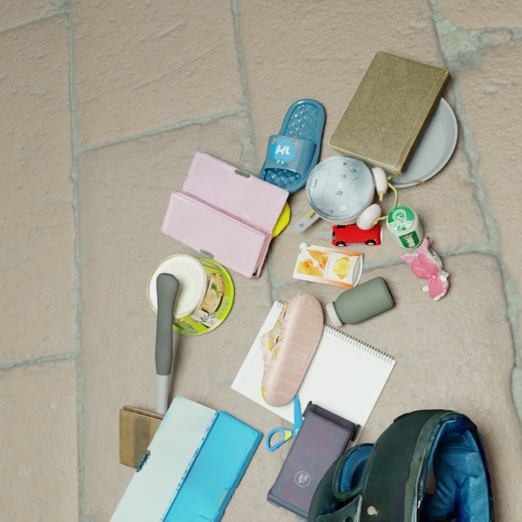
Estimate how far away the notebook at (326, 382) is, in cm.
114.9
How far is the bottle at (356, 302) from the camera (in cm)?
113.4
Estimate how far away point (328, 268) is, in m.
1.17
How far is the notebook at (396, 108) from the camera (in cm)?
118.0
